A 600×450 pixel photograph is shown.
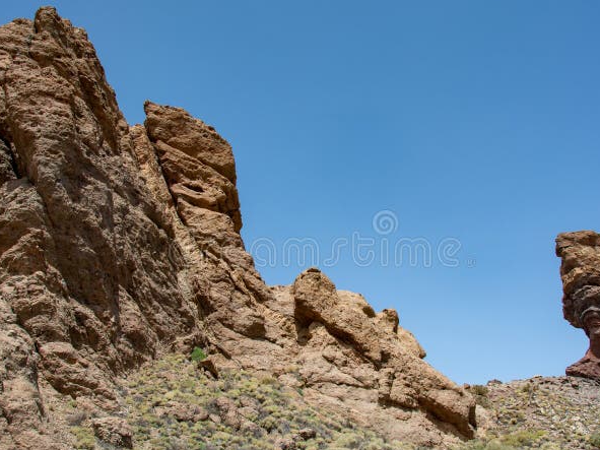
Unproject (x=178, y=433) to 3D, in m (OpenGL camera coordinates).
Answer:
(-3.61, -6.18, -17.68)

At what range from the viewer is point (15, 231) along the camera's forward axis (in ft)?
58.0

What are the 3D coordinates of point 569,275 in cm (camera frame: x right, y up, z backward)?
(1976, -373, -4298)

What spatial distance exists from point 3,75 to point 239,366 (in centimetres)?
1382

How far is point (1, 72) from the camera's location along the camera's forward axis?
848 inches

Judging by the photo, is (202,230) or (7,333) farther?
(202,230)

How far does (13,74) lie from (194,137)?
35.4ft

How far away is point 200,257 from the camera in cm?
2725

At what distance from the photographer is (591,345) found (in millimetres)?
40814

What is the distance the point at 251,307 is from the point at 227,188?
6.94 metres

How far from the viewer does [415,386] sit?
2498cm

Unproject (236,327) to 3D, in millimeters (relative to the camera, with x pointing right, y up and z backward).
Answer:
(-2738, -4409, -25589)

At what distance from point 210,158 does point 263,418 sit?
1475cm

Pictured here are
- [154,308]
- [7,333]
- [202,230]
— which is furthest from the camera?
[202,230]

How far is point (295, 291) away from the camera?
91.7ft

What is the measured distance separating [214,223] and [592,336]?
28.3 m

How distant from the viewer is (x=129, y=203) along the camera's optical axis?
77.4 feet

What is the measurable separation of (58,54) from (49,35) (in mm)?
899

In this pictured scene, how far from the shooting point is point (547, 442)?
28.5 metres

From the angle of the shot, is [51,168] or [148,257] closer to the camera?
[51,168]

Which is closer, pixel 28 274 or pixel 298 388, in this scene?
pixel 28 274

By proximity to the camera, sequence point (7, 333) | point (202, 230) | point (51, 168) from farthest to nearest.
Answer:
point (202, 230)
point (51, 168)
point (7, 333)

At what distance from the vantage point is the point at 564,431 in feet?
99.8
